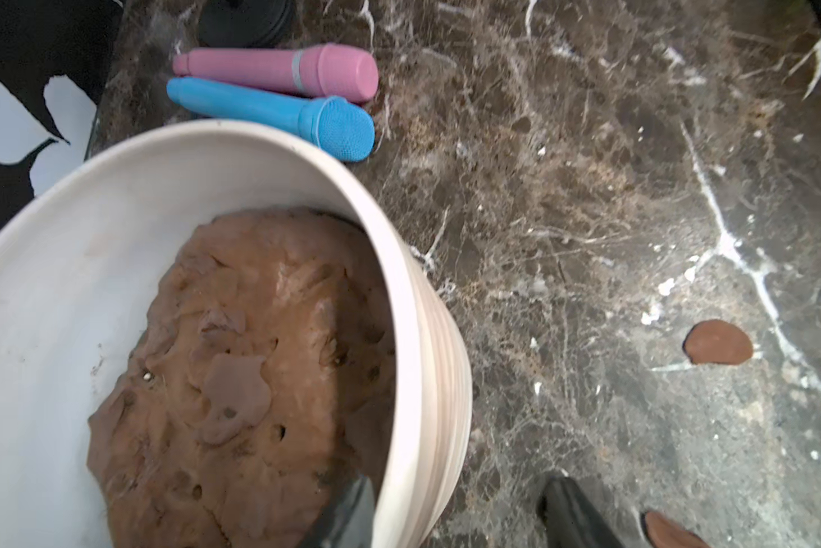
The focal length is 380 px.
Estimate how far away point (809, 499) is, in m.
0.22
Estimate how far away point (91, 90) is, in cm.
45.5
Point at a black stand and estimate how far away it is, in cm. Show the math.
Location: (248, 14)
Endpoints: (209, 0), (293, 0)
Apparent span = 293 - 209 = 84 px
Real span: about 9.5 cm
Distance = focal length * real span / apparent span = 380 * 9.5 / 84 = 43.0 cm
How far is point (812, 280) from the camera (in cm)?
25.2
